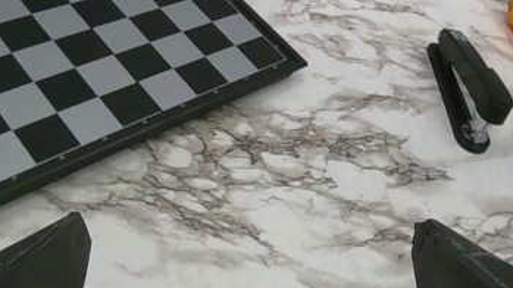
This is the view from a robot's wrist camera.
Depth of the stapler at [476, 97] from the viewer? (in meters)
Roughly 0.55 meters

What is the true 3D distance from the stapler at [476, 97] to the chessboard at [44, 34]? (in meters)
Roughly 0.40 meters

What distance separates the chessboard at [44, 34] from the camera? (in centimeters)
Roughly 48 centimeters

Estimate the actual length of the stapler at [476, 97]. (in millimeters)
Roughly 119 millimeters

